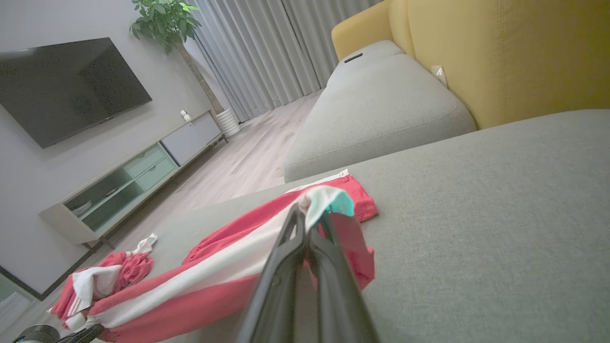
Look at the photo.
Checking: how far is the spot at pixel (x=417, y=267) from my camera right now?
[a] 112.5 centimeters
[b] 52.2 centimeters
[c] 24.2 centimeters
[c]
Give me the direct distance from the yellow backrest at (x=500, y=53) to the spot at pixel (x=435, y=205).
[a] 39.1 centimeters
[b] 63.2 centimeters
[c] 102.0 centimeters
[a]
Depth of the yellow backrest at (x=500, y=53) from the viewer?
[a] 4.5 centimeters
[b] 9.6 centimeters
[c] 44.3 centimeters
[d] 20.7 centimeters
[c]
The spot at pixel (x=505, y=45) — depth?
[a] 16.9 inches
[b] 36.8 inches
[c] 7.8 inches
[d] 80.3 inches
[a]
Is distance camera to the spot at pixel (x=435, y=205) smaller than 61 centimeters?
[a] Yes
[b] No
[a]
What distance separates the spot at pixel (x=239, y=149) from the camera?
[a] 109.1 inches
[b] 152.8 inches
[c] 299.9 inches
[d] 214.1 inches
[a]
